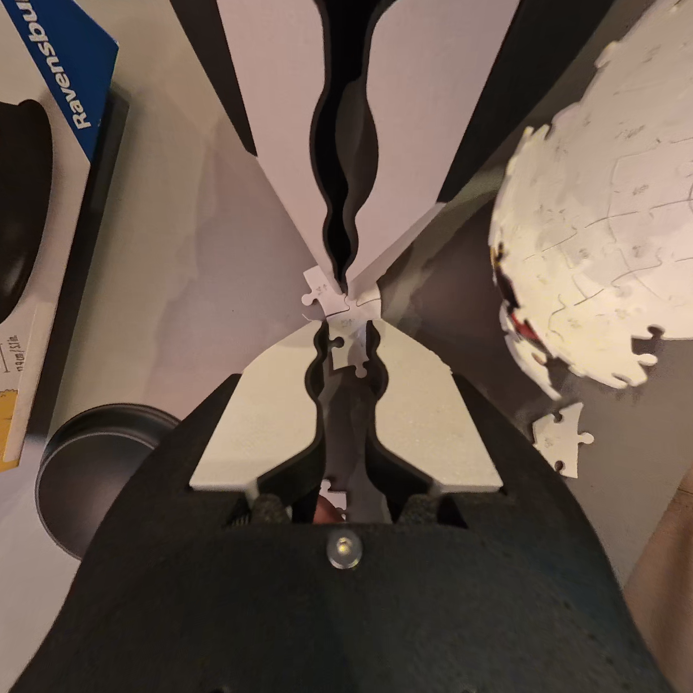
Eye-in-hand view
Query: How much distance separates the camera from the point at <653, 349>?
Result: 148 mm
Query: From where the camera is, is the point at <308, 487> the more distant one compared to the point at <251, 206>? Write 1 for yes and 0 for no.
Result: 0
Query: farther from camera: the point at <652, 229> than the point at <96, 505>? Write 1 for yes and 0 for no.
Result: 0
